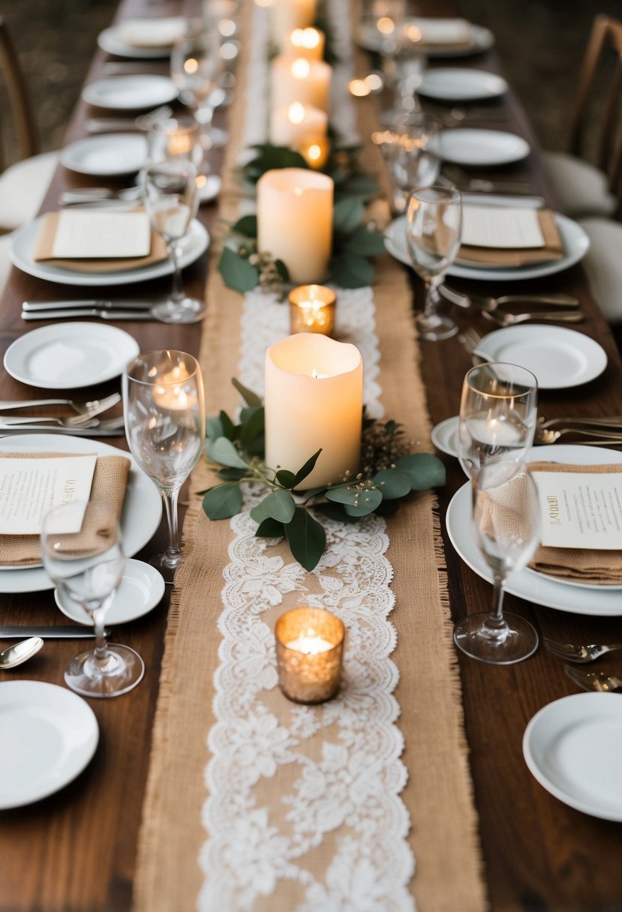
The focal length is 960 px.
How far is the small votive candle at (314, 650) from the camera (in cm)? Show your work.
Edge pixels: (309, 607), (309, 703)
Real size ≈ 8.8 cm
Apparent size = 703 - 607 = 96 px
Distance from the camera = focal length * real size / apparent size = 960 * 8.8 / 96 = 88.0 cm
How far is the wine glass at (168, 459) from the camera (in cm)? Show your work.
Edge pixels: (163, 350), (163, 565)
Real size ≈ 22.4 cm
Apparent size = 565 - 350 = 215 px
Distance from the camera = focal length * real size / apparent size = 960 * 22.4 / 215 = 100.0 cm
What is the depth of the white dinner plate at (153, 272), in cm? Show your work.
Edge pixels: (9, 249), (206, 250)
Real size ≈ 32.8 cm
Apparent size = sqrt((206 - 9)^2 + (250 - 249)^2) = 197 px
Distance from the camera = focal length * real size / apparent size = 960 * 32.8 / 197 = 159.8 cm
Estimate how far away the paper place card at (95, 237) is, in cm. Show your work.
Edge pixels: (54, 235), (150, 234)
Real size ≈ 16.5 cm
Apparent size = sqrt((150 - 54)^2 + (235 - 234)^2) = 96 px
Distance from the camera = focal length * real size / apparent size = 960 * 16.5 / 96 = 165.0 cm
